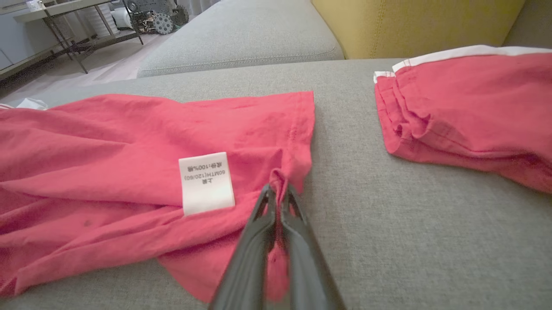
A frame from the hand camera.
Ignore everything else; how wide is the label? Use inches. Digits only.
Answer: 1.0
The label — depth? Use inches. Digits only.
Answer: 4.5
